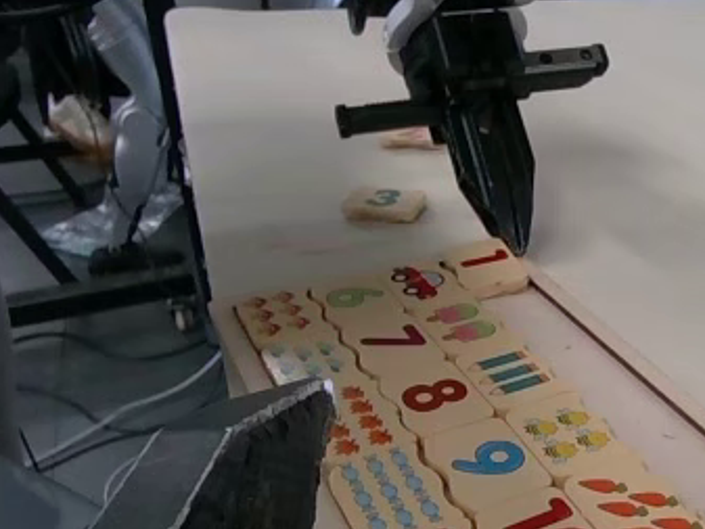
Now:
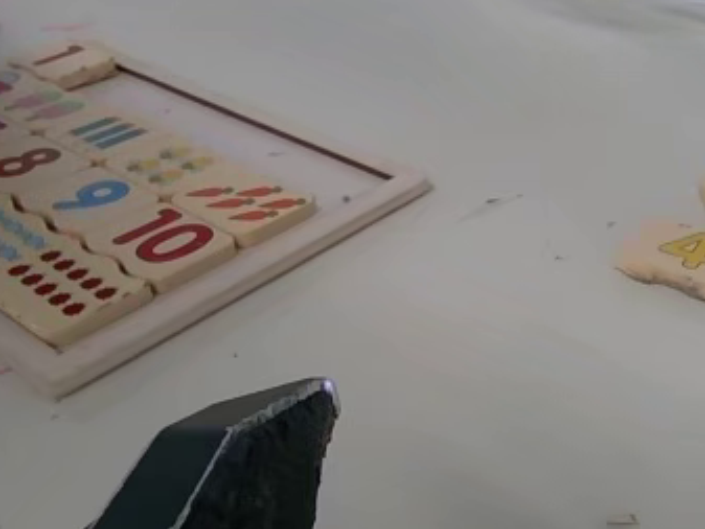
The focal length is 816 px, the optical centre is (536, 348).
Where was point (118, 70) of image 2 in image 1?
[530, 285]
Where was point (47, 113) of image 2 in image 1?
[461, 334]
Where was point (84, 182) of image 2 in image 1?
[484, 438]
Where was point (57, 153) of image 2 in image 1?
[464, 390]
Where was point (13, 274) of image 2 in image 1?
out of view
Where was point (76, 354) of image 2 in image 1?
out of view
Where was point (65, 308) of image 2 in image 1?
out of view
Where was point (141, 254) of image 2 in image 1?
out of view
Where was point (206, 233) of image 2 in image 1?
out of view
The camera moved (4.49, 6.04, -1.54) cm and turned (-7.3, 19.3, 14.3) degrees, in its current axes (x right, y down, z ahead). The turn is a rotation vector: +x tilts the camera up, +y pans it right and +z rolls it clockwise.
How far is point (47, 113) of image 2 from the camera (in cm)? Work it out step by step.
Match in image 1: (461, 334)
Lens distortion: small
Corrected for the turn = (461, 334) rotated by (7.3, -19.3, -14.3) degrees = (149, 281)
Parallax in y = 281 − 113 = 168 px
Pixels from centre = 281 − 348 = -67 px
Depth = (focal length × move down − pixels from centre × move ahead) / parallax = (816 × 6.04 − (-67) × (-1.54)) / 168 = (4928.64 − 103.18) / 168 = 4825.46 / 168 = 28.7 cm
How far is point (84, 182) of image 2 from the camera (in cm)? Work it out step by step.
Match in image 1: (484, 438)
Lens distortion: small
Corrected for the turn = (484, 438) rotated by (7.3, -19.3, -14.3) degrees = (208, 384)
Parallax in y = 384 − 182 = 202 px
Pixels from centre = 384 − 348 = 36 px
Depth = (focal length × move down − pixels from centre × move ahead) / parallax = (816 × 6.04 − 36 × (-1.54)) / 202 = (4928.64 − (-55.44)) / 202 = 4984.08 / 202 = 24.7 cm
